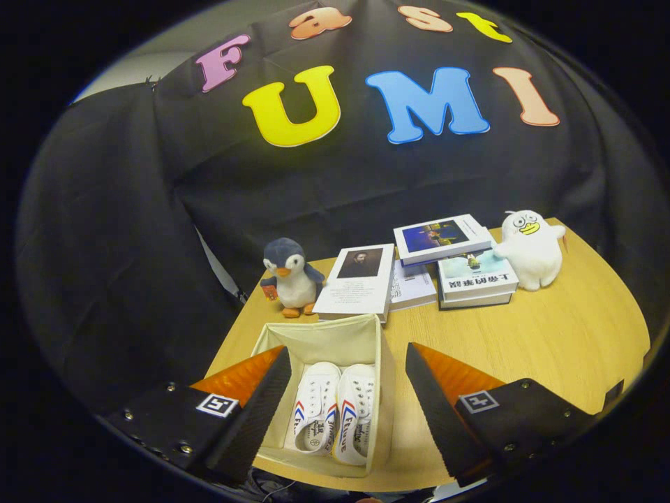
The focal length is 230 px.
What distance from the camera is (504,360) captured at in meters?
0.286

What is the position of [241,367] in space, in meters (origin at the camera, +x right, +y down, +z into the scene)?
(-0.057, 0.078, 0.112)

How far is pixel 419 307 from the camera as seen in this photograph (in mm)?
484

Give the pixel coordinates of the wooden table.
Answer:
(564,334)

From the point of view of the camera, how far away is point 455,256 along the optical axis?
1.625ft

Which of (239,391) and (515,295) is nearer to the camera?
(239,391)

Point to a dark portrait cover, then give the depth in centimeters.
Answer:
(356, 282), 53.6 centimeters

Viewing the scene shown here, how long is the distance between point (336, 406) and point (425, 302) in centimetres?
32.5

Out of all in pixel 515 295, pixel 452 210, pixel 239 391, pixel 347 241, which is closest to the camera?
pixel 239 391

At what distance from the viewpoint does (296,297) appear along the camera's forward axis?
22.20 inches

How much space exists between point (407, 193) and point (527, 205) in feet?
1.650

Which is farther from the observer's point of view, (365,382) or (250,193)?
(250,193)

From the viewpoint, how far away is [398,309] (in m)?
0.501

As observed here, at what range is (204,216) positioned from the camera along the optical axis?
2.890 feet

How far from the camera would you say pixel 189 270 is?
80.9 centimetres

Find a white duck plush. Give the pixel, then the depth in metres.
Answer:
(531, 249), 0.358 metres

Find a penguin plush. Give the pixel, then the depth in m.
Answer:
(292,278), 0.548 m

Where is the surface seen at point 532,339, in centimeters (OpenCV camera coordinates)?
(38.3, 19.2, 28.6)

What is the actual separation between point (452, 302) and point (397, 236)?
0.860 ft

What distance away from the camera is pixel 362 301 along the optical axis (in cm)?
47.2

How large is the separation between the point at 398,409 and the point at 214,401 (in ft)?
1.187
